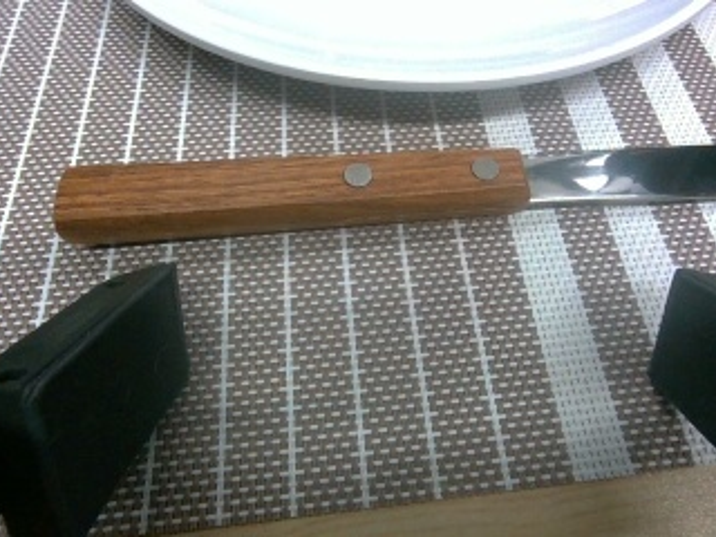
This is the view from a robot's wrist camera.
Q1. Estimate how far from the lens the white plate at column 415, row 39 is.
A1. 13.2 centimetres

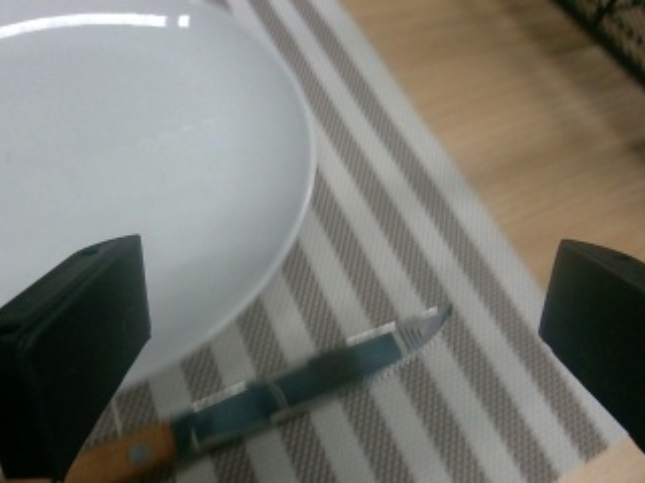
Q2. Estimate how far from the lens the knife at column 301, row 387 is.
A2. 14.5 centimetres

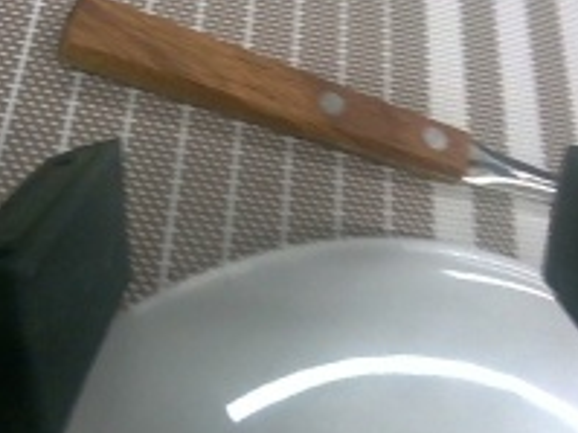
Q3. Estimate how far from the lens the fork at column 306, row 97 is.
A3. 14.3 centimetres

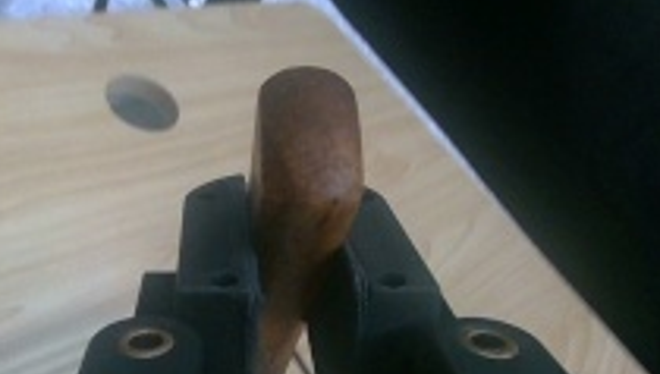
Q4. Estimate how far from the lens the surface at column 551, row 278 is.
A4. 55.1 centimetres

